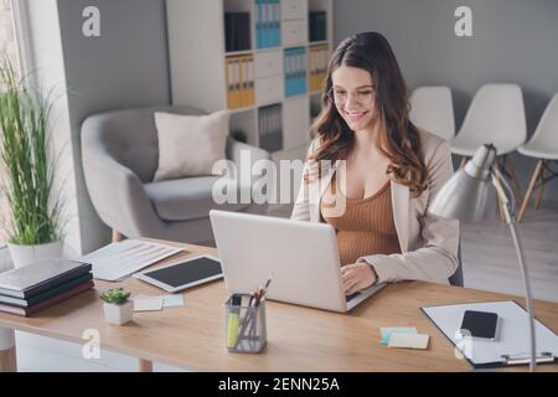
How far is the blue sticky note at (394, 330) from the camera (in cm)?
157.5
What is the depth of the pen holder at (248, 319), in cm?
149.5
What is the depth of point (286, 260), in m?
1.662
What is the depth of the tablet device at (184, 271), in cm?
195.4
